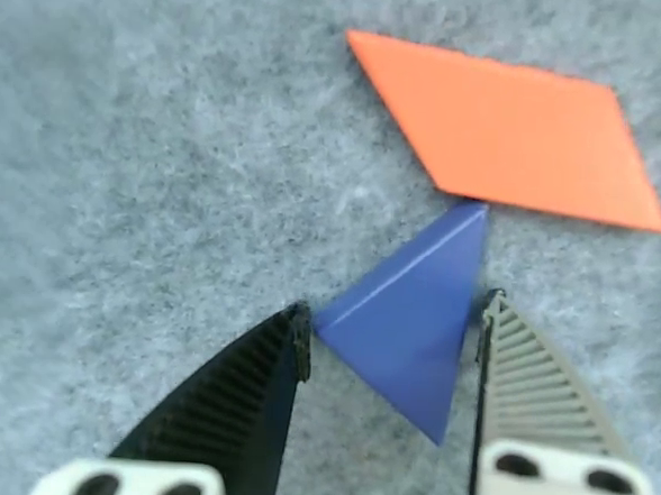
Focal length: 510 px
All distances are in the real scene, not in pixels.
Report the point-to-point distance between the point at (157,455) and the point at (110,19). 78 millimeters.
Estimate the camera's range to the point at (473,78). 93 millimeters.
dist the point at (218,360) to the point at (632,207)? 88 millimeters.
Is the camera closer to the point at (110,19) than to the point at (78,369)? Yes.
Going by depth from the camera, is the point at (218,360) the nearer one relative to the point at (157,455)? No.
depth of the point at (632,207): 102 millimeters.
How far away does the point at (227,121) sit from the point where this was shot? 104 millimeters.
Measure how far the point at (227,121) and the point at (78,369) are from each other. 79 millimeters.
